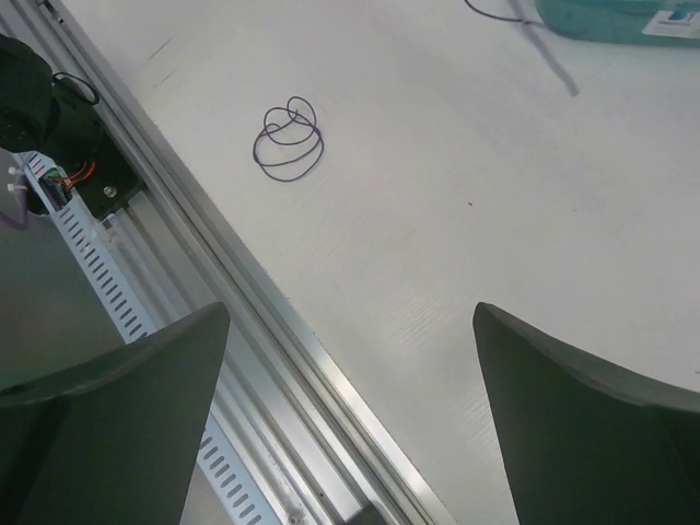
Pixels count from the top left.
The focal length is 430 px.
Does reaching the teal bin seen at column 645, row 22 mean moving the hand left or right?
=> right
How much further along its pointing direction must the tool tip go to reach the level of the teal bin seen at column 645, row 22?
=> 31.1 cm
